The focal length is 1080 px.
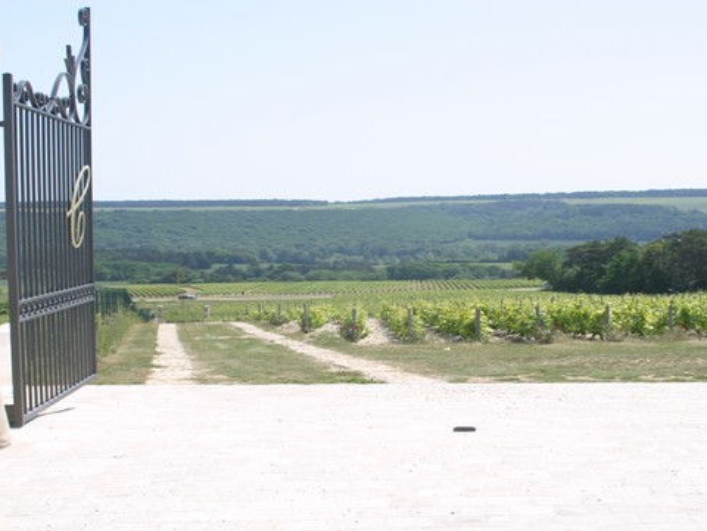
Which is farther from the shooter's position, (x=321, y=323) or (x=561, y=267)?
(x=561, y=267)

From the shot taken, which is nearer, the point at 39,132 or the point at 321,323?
the point at 39,132

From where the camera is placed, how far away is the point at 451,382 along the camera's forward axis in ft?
39.3

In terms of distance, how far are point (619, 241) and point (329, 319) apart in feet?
104

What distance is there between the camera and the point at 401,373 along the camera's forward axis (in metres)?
15.2

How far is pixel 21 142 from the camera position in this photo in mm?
7982

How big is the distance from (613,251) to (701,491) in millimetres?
55846

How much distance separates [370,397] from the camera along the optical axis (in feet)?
32.1

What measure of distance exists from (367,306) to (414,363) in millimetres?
30150

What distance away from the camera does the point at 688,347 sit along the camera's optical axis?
1931 centimetres

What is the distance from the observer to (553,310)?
2356 cm

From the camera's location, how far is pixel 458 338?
78.7ft

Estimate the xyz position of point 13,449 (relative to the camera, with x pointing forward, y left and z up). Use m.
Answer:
(7.51, 2.30, -1.25)

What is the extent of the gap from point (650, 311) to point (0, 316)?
17555 millimetres

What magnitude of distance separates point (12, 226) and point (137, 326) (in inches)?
1063

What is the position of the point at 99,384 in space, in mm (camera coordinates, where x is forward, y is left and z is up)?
(11466, 2639, -1236)

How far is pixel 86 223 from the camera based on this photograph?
964 centimetres

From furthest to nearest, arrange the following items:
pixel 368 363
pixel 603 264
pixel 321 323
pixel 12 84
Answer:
pixel 603 264 → pixel 321 323 → pixel 368 363 → pixel 12 84

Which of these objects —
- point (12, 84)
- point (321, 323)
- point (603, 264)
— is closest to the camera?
point (12, 84)

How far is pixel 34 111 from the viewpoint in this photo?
8.26 m

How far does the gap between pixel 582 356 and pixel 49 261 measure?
1113cm

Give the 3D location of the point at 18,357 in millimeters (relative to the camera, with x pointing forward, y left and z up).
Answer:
(7856, 2374, -654)

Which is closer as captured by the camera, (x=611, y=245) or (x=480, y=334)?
(x=480, y=334)
